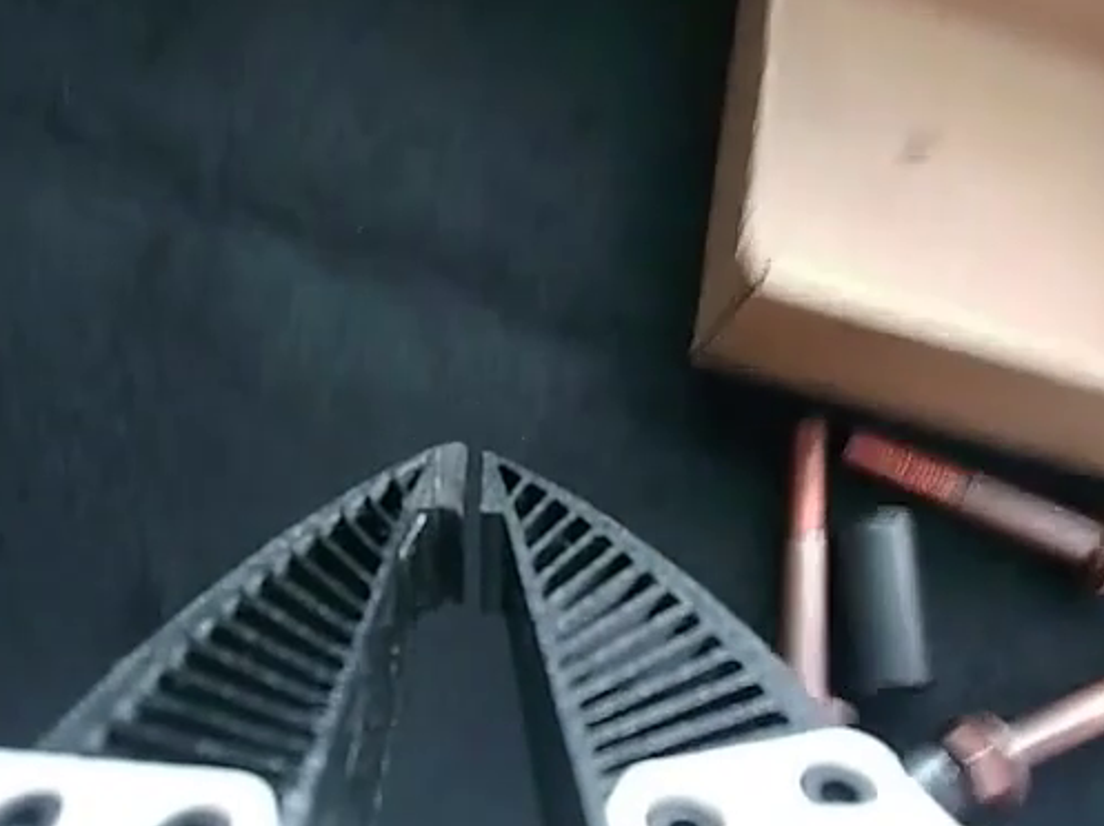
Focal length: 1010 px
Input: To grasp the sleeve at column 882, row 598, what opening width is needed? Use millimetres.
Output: My estimate is 17 mm.
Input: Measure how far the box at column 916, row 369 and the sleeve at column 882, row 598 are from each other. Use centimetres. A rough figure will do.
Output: Looks like 5 cm.
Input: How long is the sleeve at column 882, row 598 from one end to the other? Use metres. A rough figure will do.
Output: around 0.03 m
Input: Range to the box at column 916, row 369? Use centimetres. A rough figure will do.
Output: It's 20 cm away.
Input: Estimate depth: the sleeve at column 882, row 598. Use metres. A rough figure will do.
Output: I'd say 0.20 m.
